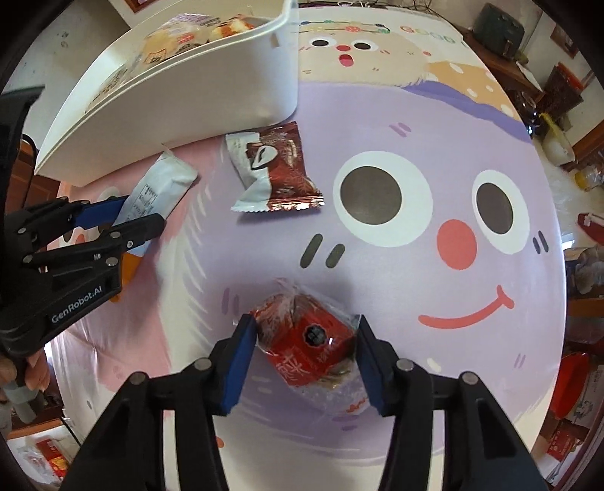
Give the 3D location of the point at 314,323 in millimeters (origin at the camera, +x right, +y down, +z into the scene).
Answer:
(6, 35, 101)

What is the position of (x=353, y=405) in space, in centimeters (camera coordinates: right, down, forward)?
(3.2, 9.6, 11.3)

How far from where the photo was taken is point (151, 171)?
140 millimetres

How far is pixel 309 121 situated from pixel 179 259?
0.447 feet

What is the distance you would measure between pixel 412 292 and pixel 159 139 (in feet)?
0.718

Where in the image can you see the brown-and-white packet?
(276, 170)

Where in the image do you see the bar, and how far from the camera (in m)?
(159, 185), 0.141 m

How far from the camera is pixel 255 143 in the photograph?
144 millimetres

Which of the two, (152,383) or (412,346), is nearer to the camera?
(152,383)

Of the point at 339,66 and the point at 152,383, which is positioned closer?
the point at 152,383

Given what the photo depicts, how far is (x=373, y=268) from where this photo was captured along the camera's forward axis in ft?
0.422

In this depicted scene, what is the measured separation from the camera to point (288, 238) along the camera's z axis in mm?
139

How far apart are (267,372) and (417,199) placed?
0.143 m

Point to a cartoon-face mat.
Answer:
(416, 151)

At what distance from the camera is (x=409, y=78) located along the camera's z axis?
154mm

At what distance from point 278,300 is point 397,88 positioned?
193 millimetres

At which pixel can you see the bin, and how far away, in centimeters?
(189, 90), 10.7 centimeters

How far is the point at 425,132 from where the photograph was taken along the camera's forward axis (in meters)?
0.141

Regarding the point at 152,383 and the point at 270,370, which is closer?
the point at 152,383

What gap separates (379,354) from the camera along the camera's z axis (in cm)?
8.2

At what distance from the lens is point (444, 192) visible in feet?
0.430

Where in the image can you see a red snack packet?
(306, 336)
